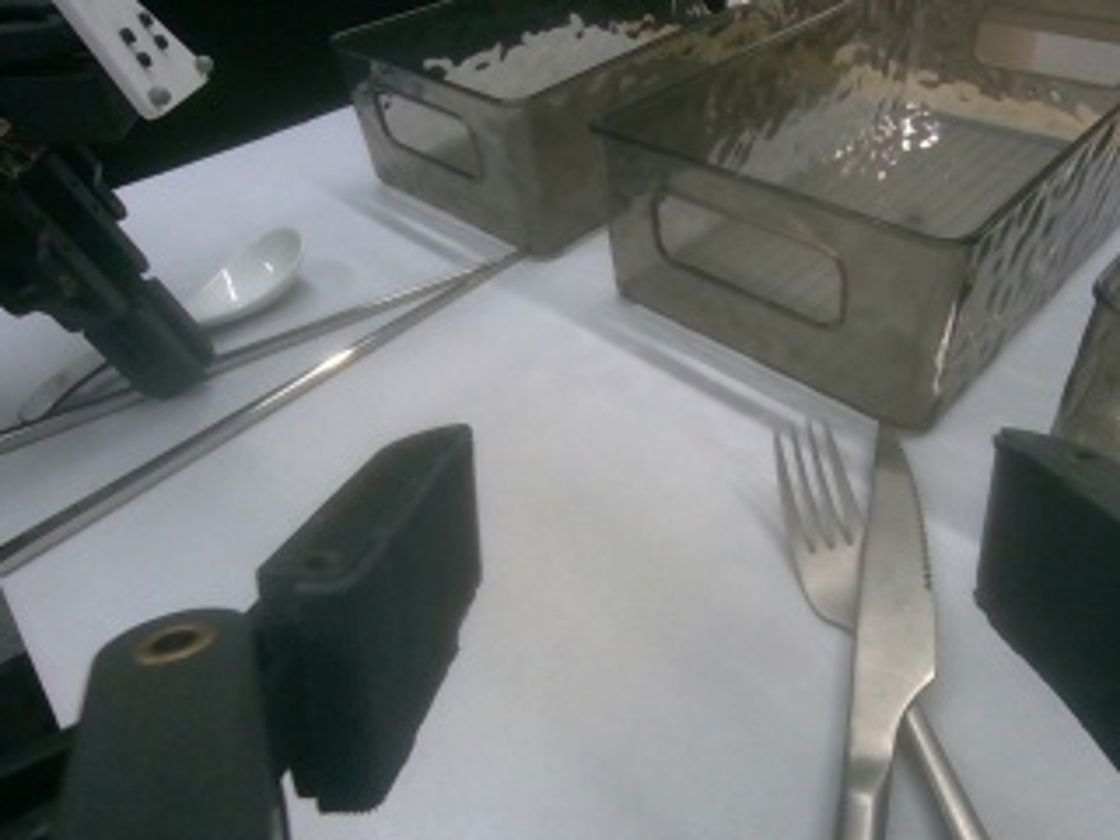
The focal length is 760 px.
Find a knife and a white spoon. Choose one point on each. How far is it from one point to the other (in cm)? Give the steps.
Knife: pixel (894, 596), depth: about 21.0 cm
White spoon: pixel (246, 288), depth: about 36.1 cm
Gap in the image plane: about 28.5 cm
Depth gap = 36.1 - 21.0 = 15.1 cm
Straight-line distance = sqrt(gap in the image plane^2 + depth gap^2) = sqrt(28.5^2 + 15.1^2) = 32.3 cm
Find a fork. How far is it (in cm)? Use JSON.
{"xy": [817, 502], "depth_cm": 24.6}
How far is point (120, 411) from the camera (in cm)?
30.7
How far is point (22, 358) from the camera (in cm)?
33.7
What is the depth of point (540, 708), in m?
0.202
